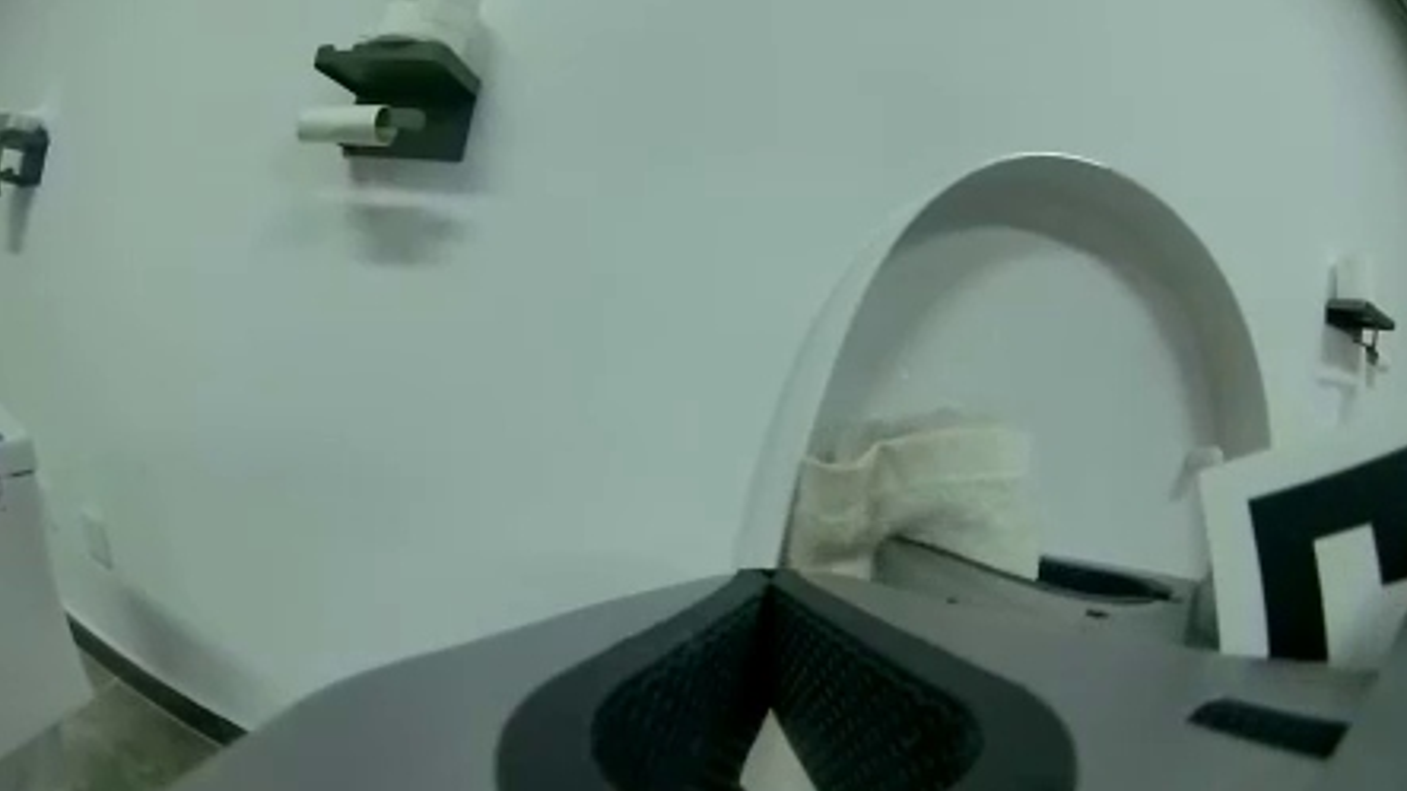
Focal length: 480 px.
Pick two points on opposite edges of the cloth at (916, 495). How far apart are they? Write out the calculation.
Physical size ≈ 8.2 cm
Opposite edges: (798, 495), (1030, 495)
Size in the image = 1030 - 798 = 232 px
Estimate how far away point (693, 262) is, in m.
0.500
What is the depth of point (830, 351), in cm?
18.9
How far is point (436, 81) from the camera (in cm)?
40.8
